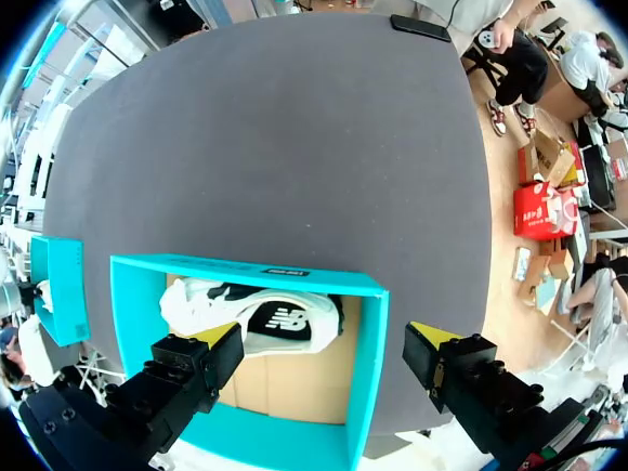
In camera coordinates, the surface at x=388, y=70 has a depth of 0.36 m.
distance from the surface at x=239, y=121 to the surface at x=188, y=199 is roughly 0.17 m
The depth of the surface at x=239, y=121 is 0.38 m.
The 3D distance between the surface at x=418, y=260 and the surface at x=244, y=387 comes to 0.38 m.
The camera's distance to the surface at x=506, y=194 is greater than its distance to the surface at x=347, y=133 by 0.65 m.
